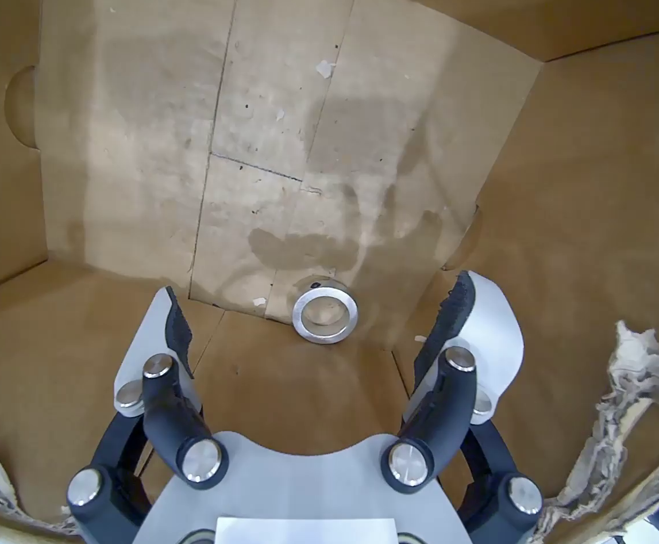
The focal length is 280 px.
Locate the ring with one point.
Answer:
[325,341]

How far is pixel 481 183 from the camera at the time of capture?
1.616 ft

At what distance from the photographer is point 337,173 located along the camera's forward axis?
47.1 centimetres

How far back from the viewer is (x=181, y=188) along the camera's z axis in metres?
0.465

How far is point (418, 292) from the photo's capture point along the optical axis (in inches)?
22.68

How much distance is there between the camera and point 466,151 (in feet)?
1.535
